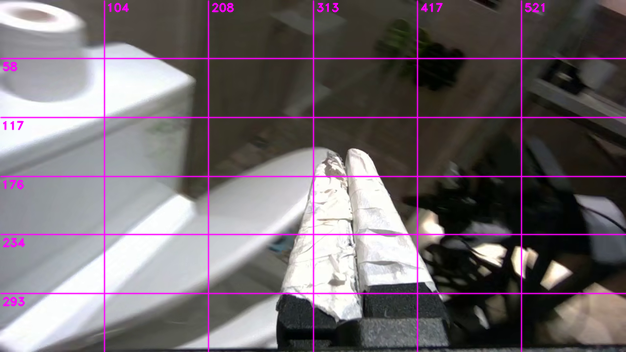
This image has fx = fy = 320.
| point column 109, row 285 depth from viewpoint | 57.6 centimetres |
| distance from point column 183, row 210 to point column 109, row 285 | 20.9 centimetres |
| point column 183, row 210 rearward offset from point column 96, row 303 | 17.6 centimetres |
